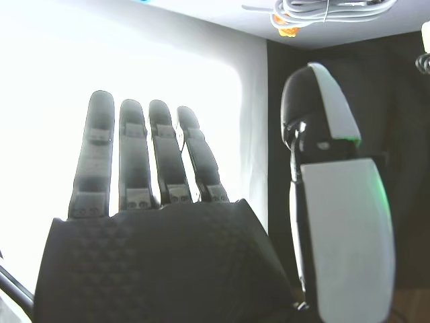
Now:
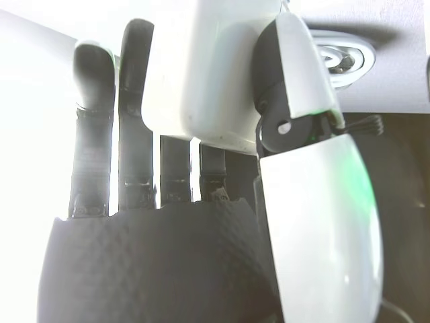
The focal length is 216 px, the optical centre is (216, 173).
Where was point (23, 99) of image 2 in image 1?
[159, 61]
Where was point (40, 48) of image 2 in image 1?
[164, 24]
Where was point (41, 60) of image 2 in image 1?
[166, 33]
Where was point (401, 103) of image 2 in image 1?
out of view
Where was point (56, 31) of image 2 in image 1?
[172, 10]
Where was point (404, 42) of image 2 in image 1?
out of view
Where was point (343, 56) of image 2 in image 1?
out of view
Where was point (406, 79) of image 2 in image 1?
out of view
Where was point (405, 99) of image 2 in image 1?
out of view
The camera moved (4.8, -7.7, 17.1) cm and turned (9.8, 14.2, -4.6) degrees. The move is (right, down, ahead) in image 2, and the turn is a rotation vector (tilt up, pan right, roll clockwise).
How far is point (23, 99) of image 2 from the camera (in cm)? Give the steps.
In image 1: (159, 61)
Lens distortion: too large to triangulate
Estimated depth ≈ 28.0 cm
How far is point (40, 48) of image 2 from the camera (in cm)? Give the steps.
In image 1: (164, 24)
Lens distortion: too large to triangulate
Estimated depth ≈ 28.1 cm
